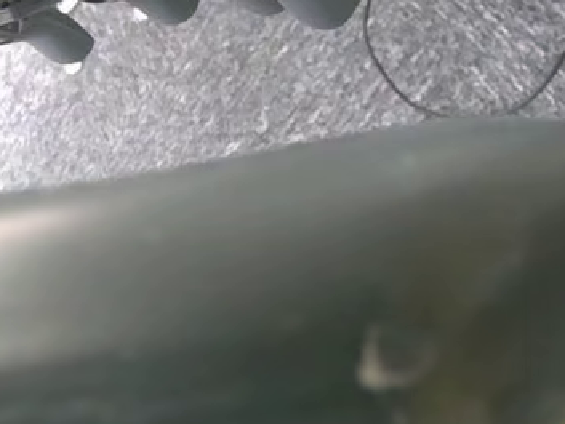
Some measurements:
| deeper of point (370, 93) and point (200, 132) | point (200, 132) |
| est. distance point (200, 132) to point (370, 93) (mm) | 242 |
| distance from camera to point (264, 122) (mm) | 808 |
